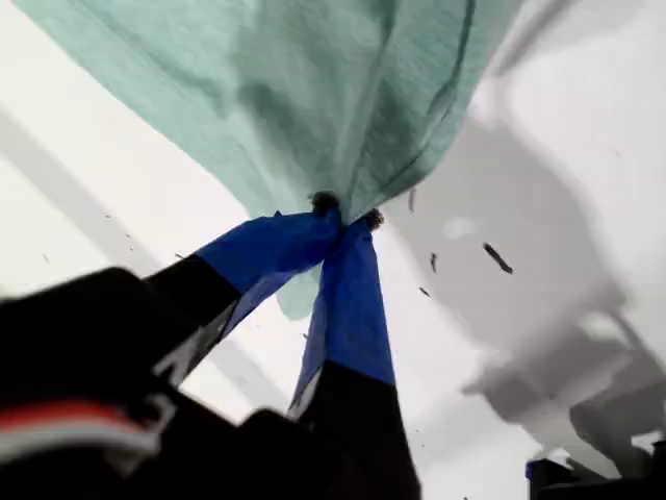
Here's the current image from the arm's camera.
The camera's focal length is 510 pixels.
Pixel [509, 340] lies at roughly 224 mm from the camera.
Pixel [265, 357] lies at roughly 297 mm from the camera.
Pixel [463, 364] lies at roughly 242 mm from the camera.
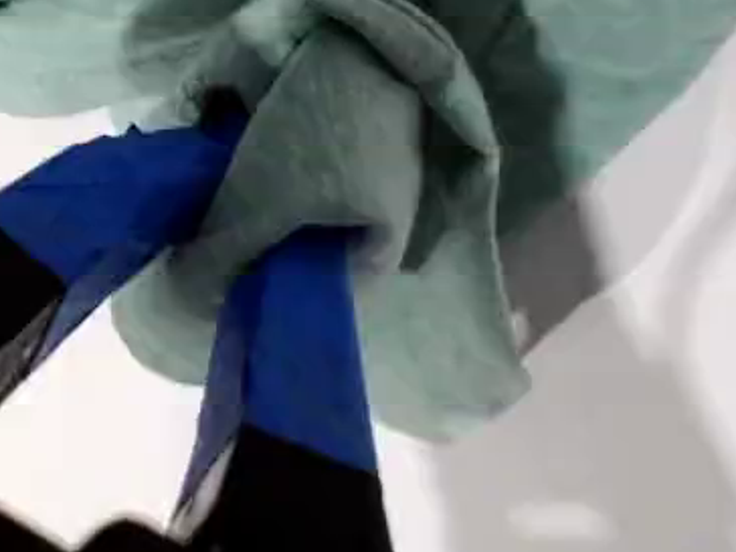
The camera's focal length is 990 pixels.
Pixel [431, 490] lies at roughly 261 mm from the camera.
Pixel [694, 399] lies at roughly 231 mm from the camera.
Pixel [700, 476] lies at roughly 236 mm from the camera.
